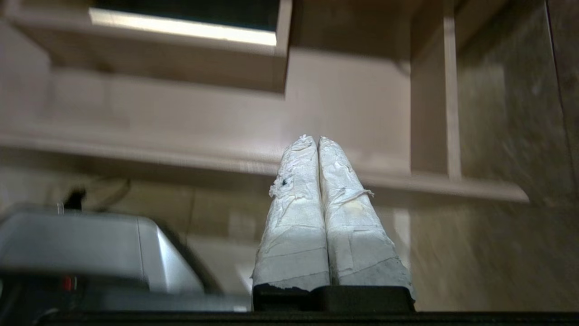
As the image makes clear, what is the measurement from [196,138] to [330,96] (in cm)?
26.4

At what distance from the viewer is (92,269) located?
48.8 centimetres

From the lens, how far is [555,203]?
39.1 centimetres

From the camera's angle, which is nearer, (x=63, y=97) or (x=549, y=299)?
(x=549, y=299)

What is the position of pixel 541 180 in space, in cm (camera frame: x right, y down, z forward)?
(36.1, 2.2, 41.3)

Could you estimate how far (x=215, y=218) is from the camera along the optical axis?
0.742 meters

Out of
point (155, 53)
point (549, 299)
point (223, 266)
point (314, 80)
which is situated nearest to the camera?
point (549, 299)

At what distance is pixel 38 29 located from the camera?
1.456 feet

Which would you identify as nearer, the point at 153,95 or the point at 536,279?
the point at 536,279

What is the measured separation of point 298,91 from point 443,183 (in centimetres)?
32.2

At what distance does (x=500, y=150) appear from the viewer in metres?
0.496

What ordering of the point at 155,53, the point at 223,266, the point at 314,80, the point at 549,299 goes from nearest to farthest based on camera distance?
the point at 549,299, the point at 155,53, the point at 314,80, the point at 223,266

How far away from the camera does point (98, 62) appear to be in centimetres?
51.9

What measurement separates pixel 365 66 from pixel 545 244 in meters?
0.411

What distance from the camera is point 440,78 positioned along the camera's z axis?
1.532 ft

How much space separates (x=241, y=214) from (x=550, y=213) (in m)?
0.602

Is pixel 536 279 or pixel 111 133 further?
pixel 111 133

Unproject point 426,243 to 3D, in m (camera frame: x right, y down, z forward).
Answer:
(0.327, 0.187, 0.697)

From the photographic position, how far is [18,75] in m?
0.530

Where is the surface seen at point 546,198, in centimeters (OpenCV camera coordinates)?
(36.0, 4.6, 40.5)

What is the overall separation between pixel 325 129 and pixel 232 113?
17.7 cm

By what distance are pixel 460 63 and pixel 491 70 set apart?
0.102m

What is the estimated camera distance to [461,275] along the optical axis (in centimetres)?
56.7
